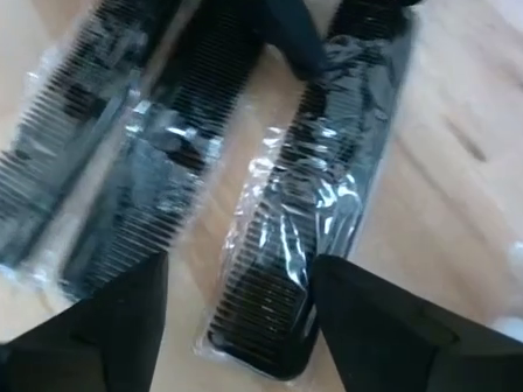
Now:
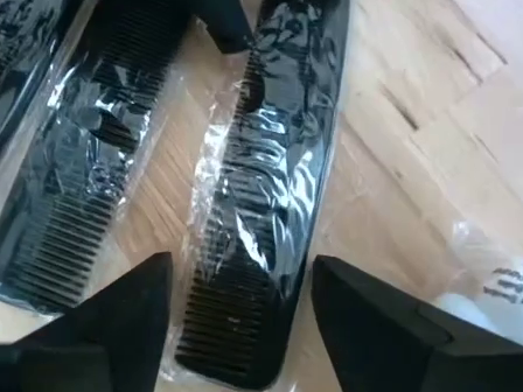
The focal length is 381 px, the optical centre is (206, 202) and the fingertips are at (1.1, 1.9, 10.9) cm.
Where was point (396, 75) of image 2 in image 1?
[460, 110]
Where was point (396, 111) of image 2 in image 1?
[459, 143]
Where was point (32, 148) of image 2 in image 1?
[111, 167]
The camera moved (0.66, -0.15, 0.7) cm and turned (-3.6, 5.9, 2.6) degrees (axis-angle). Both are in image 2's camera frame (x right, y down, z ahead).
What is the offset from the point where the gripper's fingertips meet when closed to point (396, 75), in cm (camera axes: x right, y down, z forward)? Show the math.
In image 1: (460, 110)
Lens distortion: small
Corrected for the turn = (460, 110) rotated by (3.6, -5.9, -2.6) degrees = (406, 80)
Shift in x = 406 - 396 = 10 px
Pixels from centre = 406 - 206 = 200 px
Depth = (focal length * move right - pixels from centre * move ahead) / shift = (381 * 0.66 - 200 * 0.7) / 10 = (251.46 - 140) / 10 = 111.46 / 10 = 11.1 cm
Right of the camera = (x - centre x) * depth / focal length = (396 - 206) * 11.1 / 381 = 5.5 cm
Down from the camera = (y - centre y) * depth / focal length = (75 - 202) * 11.1 / 381 = -3.7 cm
Offset = (right, down, depth) - fingertips = (5.5, -3.7, 11.1) - (1.1, 1.9, 10.9) = (4.4, -5.6, 0.2) cm
Between the fingers? no
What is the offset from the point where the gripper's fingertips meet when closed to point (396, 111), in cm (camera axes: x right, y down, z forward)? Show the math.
In image 1: (459, 143)
Lens distortion: small
Corrected for the turn = (459, 143) rotated by (3.6, -5.9, -2.6) degrees = (405, 112)
Shift in x = 405 - 396 = 9 px, too small to triangulate
Depth ~ 10.1 cm
Right of the camera = (x - centre x) * depth / focal length = (396 - 206) * 10.1 / 381 = 5.0 cm
Down from the camera = (y - centre y) * depth / focal length = (111 - 202) * 10.1 / 381 = -2.4 cm
Offset = (right, down, depth) - fingertips = (5.0, -2.4, 10.1) - (1.1, 1.9, 10.9) = (3.9, -4.3, -0.8) cm
Between the fingers? no
